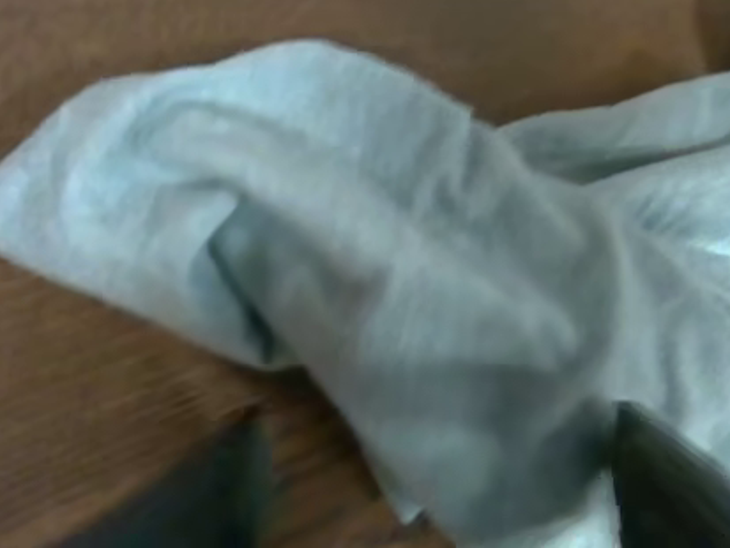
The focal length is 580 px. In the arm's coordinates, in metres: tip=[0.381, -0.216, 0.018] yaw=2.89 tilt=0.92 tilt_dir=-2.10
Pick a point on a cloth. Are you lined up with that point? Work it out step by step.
Cloth: at (711, 250)
Where the gripper would land if lowered straight down: (437, 434)
Offset right in the image ≈ 0.084 m
Offset up in the image ≈ 0.051 m
Image right, in the arm's axes = (cos(yaw), sin(yaw)) = (cos(2.89), sin(2.89)) = (-0.969, 0.249)
Image up, in the arm's axes = (-sin(yaw), cos(yaw)) = (-0.249, -0.969)
Move = offset right * image right + offset up * image up = 0.084 * (-0.969, 0.249) + 0.051 * (-0.249, -0.969) = (-0.094, -0.029) m
Target = tip + move = (0.381, -0.216) + (-0.094, -0.029) = (0.287, -0.245) m
Length of the move = sqrt((-0.094)^2 + (-0.029)^2) = 0.098 m
Lined up (within 0.02 m)? 0.098 >= 0.02, so no
